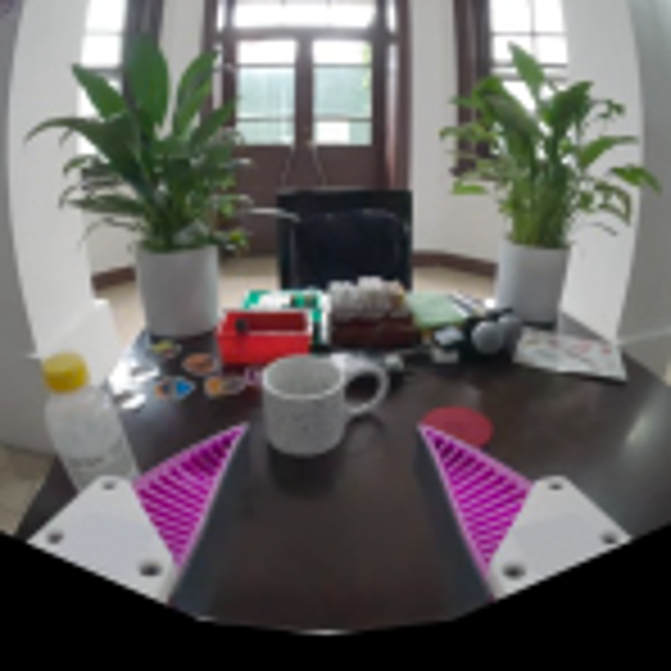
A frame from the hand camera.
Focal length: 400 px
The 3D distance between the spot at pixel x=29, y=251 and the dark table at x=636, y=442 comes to 1571 millimetres.
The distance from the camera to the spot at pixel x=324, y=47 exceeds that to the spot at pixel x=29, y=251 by 1999 millimetres.
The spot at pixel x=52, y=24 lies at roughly 748 millimetres from the camera.
